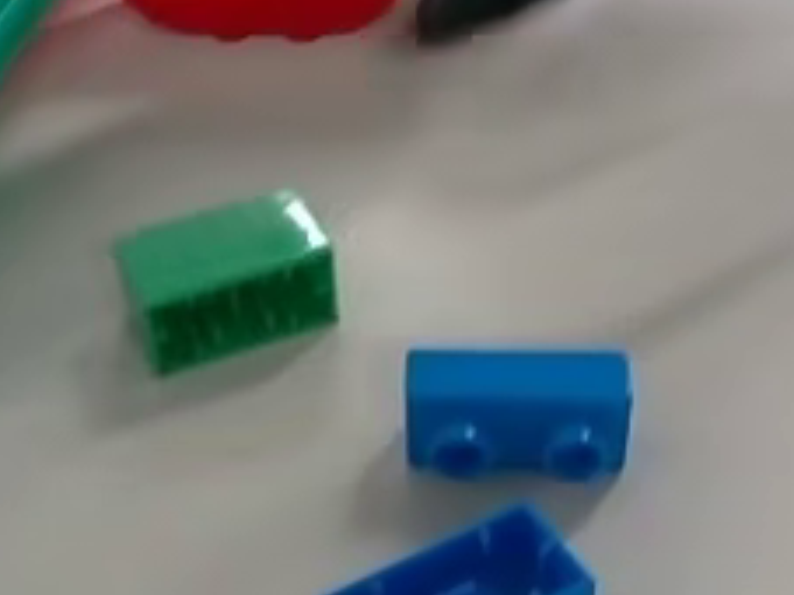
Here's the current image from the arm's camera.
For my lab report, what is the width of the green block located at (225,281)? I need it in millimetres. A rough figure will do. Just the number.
23
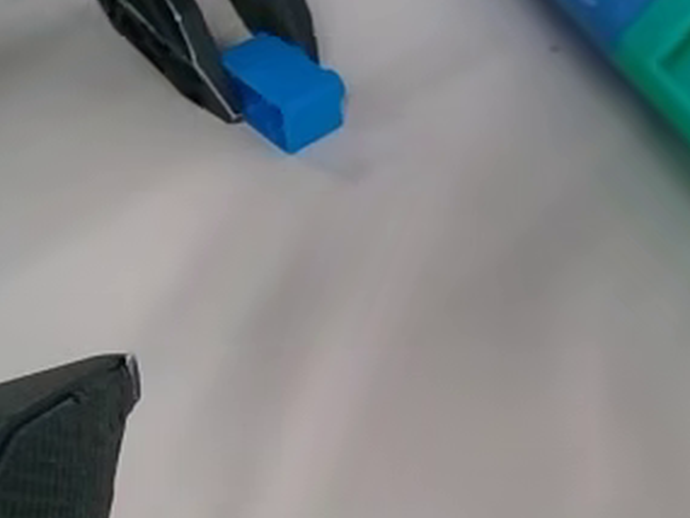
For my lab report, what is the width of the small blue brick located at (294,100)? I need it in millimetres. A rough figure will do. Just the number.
24
